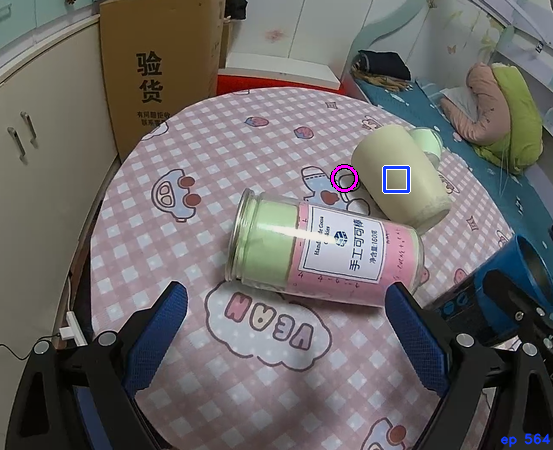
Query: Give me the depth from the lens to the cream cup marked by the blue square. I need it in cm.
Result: 23
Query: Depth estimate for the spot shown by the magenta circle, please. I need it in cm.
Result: 30
